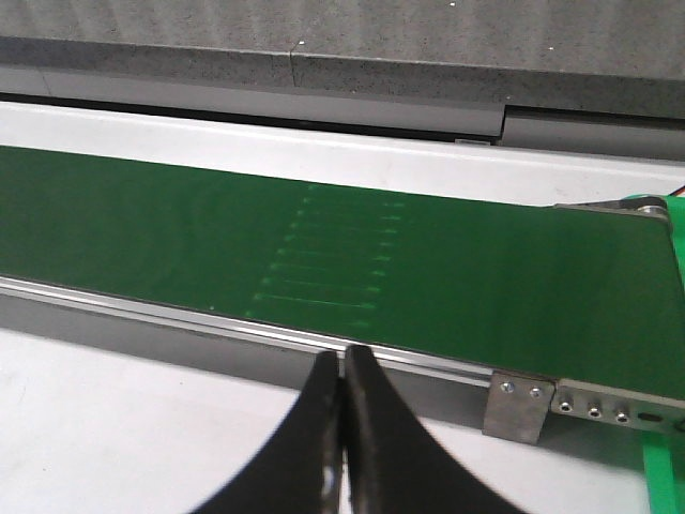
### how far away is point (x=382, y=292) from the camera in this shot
0.344 m

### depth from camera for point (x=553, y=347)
0.304 m

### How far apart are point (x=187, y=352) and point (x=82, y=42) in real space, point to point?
0.422 m

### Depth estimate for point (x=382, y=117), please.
0.589 m

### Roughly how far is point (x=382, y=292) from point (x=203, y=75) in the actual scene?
0.380 m

